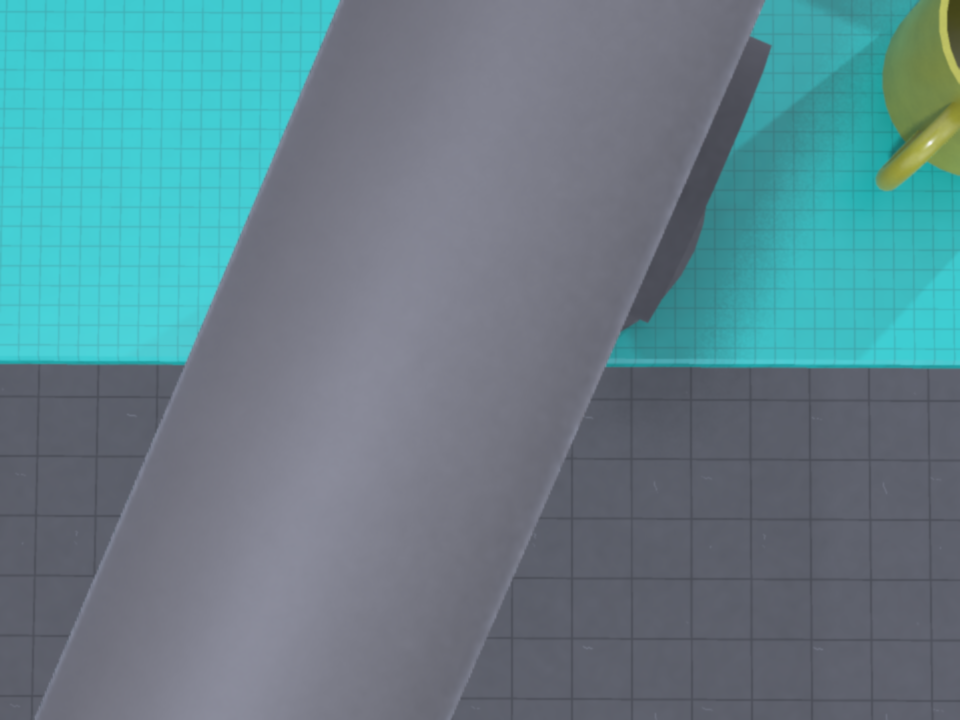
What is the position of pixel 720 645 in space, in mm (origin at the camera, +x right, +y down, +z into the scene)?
(227, 269, 1745)

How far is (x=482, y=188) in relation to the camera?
35.7 cm

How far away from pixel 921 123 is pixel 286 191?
1.617ft

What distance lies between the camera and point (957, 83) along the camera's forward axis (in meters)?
0.737

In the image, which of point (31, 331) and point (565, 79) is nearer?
point (565, 79)

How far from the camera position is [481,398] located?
1.193ft

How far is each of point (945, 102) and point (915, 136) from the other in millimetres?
51

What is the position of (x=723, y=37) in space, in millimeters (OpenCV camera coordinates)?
(49, -65, 375)

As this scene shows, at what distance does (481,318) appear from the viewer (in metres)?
0.360

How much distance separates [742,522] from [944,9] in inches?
41.72

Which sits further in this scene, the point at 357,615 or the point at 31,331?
the point at 31,331

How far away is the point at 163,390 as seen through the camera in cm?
176.3

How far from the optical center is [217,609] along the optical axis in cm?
36.2

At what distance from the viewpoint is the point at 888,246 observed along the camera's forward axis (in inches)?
32.94

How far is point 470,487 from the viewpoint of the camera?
367 mm

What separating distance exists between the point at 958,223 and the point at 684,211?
27.0cm

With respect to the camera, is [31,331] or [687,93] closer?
[687,93]

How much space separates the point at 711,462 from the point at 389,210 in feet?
4.674

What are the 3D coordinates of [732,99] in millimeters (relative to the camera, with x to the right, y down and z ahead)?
(84, -86, 614)

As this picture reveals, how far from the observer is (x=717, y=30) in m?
0.373

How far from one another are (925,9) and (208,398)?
486mm
